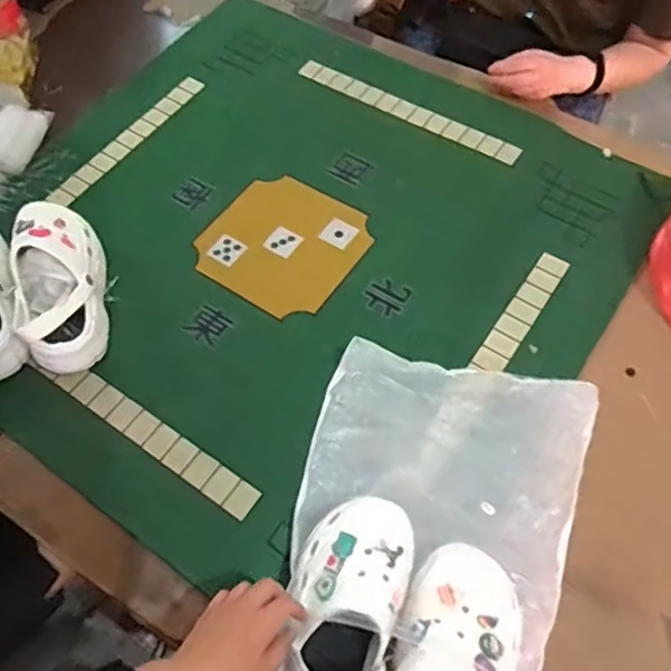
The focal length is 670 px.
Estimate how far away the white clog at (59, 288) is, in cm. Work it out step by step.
Opposite edges: (55, 203), (63, 375)
Actual size ≈ 22.4 cm
Size in pixels = √((63 - 55)² + (375 - 203)²) = 172 px
Depth = focal length × actual size / size in pixels = 670 × 22.4 / 172 = 87.3 cm
